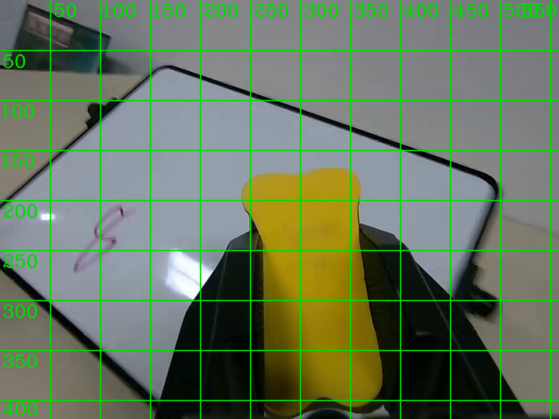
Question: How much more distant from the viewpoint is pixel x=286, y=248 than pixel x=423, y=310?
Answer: Roughly 2.9 centimetres farther from the camera.

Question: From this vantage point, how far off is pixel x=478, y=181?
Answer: Close to 20.2 centimetres.

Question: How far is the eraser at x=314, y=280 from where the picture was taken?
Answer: About 8.9 centimetres from the camera.

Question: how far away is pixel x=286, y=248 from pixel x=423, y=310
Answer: Best guess: 3.9 centimetres.

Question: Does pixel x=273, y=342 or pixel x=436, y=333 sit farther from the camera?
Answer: Probably pixel x=273, y=342.

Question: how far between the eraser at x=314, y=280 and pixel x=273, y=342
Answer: Close to 1.8 centimetres.

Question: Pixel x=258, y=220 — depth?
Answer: Depth: 9.8 centimetres.

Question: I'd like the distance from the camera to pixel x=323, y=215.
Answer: Close to 9.8 centimetres.

